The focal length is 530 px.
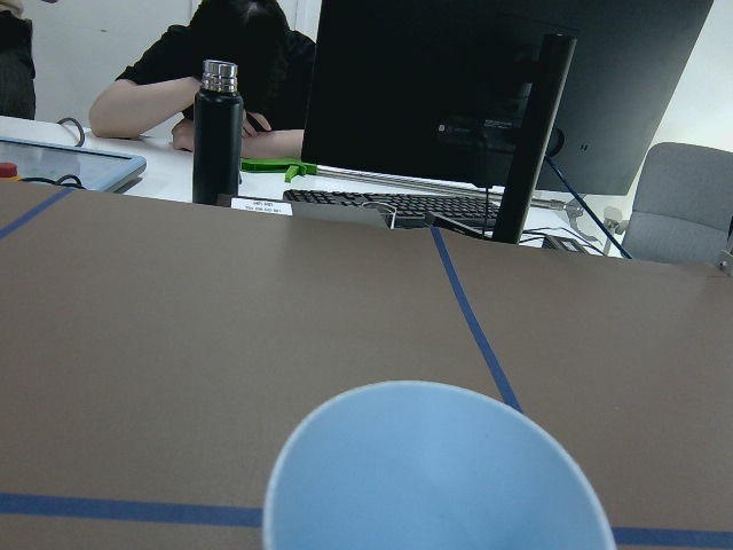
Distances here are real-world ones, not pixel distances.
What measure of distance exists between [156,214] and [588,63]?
0.563m

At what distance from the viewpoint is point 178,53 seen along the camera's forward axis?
1.118m

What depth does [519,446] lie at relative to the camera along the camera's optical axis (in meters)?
0.190

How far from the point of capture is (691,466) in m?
0.316

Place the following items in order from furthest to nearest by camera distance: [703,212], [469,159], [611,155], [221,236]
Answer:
1. [703,212]
2. [611,155]
3. [469,159]
4. [221,236]

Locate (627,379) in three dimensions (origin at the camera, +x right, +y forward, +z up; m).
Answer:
(0.193, 0.392, -0.079)

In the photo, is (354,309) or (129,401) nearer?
(129,401)

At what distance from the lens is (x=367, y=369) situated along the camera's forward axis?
0.351m

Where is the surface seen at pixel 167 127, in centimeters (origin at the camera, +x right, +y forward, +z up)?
(-44.3, 117.6, 32.4)

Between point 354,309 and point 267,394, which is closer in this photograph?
point 267,394

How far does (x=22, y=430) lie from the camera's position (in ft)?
0.848

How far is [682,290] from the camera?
0.572 m

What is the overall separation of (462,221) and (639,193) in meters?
1.087

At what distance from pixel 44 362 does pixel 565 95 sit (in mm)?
664

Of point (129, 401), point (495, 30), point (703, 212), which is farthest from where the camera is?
point (703, 212)

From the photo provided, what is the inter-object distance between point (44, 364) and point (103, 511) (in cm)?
11.7

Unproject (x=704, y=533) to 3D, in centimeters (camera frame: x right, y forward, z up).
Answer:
(17.5, 27.1, -13.4)

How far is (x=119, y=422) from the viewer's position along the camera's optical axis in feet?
0.900

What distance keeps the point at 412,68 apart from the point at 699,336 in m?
0.426

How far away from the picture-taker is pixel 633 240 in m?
1.762

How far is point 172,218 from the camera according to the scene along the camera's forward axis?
52.7 cm

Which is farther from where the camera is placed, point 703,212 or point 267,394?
point 703,212

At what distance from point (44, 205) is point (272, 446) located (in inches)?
14.91
